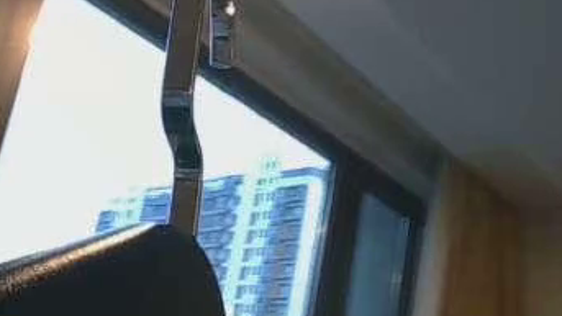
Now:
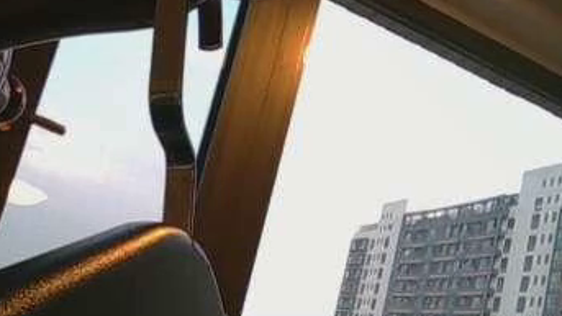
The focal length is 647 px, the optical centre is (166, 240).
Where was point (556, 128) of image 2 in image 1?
[254, 126]
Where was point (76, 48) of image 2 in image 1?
out of view
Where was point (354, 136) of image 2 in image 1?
[80, 122]
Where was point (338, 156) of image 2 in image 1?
[64, 140]
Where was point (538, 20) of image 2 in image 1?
[240, 31]
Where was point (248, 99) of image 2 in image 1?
out of view
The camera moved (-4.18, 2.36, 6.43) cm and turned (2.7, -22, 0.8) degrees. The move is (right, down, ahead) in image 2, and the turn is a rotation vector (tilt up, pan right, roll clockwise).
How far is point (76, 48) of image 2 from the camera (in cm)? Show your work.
In image 1: out of view, so can't triangulate
Depth ≈ 125.3 cm
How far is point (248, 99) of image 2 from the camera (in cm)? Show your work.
In image 1: out of view, so can't triangulate
Depth ≈ 133.5 cm
